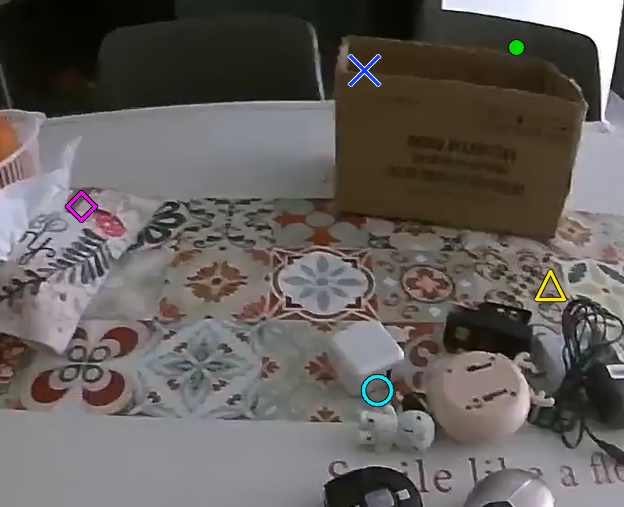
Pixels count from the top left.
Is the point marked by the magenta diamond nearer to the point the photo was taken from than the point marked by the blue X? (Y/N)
Y
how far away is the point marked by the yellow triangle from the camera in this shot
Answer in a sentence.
I'd estimate 49.6 cm.
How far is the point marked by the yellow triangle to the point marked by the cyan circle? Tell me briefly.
Just about 21.8 cm.
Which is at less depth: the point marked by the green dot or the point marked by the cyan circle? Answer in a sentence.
The closer one is the point marked by the cyan circle.
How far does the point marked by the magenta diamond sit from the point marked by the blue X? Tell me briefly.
32.8 cm
